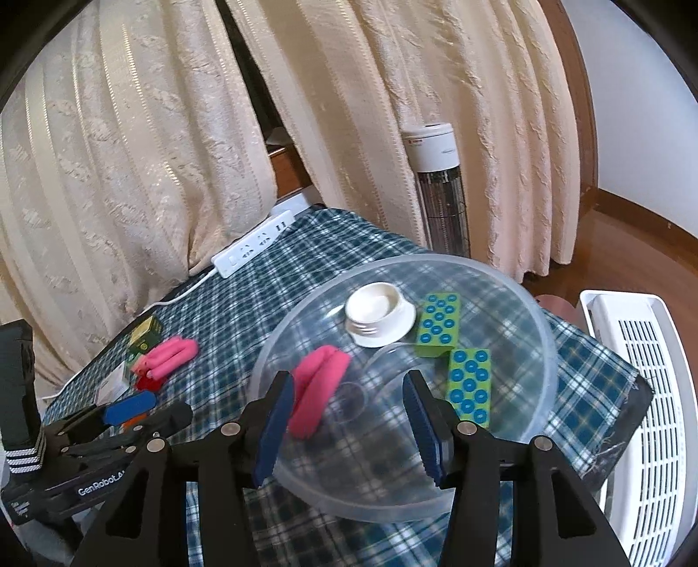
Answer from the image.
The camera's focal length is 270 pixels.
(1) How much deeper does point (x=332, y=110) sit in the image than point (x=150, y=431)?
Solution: 32.0 cm
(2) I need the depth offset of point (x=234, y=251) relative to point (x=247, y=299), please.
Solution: 8.9 cm
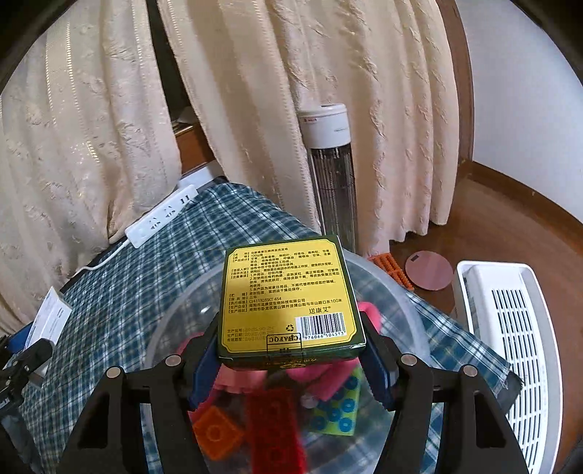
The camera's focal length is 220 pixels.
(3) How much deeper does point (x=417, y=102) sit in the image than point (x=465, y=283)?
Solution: 34.1 cm
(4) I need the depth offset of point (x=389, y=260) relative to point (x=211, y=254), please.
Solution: 70.6 cm
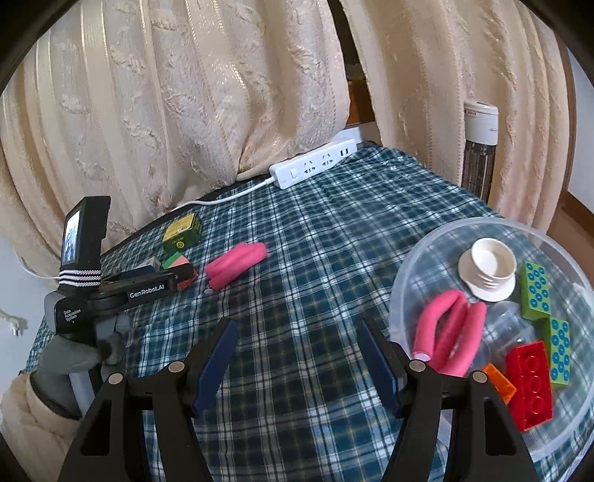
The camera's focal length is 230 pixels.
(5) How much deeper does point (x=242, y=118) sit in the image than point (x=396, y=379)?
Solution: 30.5 cm
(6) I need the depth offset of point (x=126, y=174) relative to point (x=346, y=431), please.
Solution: 27.9 cm
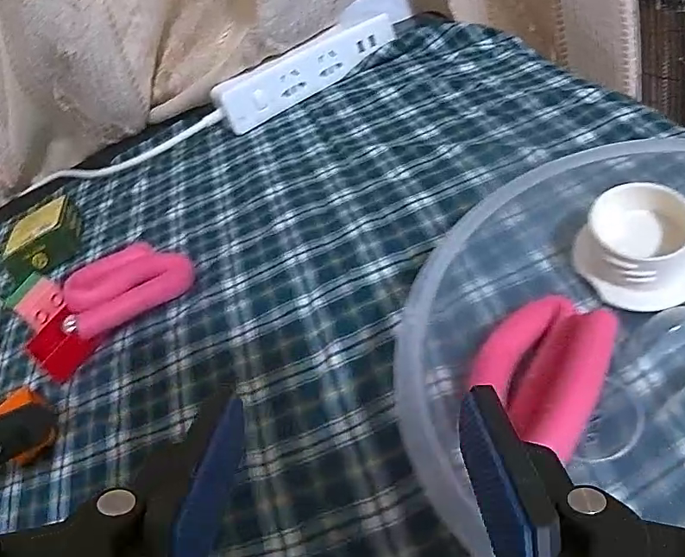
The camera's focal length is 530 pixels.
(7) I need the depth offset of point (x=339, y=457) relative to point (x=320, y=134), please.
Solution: -20.5 cm
